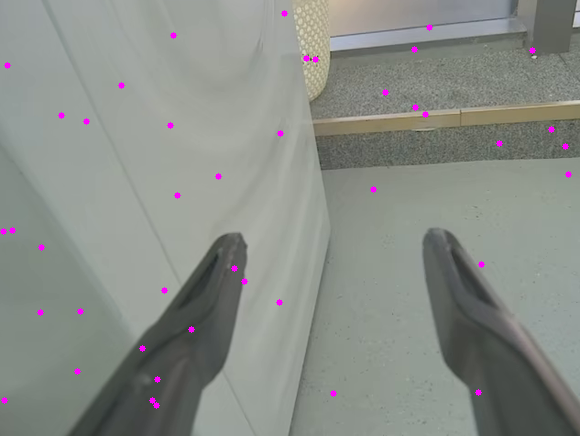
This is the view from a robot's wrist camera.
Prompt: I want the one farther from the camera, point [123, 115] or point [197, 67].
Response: Point [197, 67].

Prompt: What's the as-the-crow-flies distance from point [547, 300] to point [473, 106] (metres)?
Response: 0.424 m.

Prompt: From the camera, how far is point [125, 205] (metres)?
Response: 0.262 m.

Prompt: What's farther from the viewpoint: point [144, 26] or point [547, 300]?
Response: Point [547, 300].

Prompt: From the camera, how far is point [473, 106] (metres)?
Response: 0.880 m.

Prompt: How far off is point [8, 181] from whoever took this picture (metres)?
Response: 0.202 m.

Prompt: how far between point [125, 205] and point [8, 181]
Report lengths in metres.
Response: 0.067 m.

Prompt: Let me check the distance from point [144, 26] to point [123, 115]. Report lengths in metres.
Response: 0.060 m.

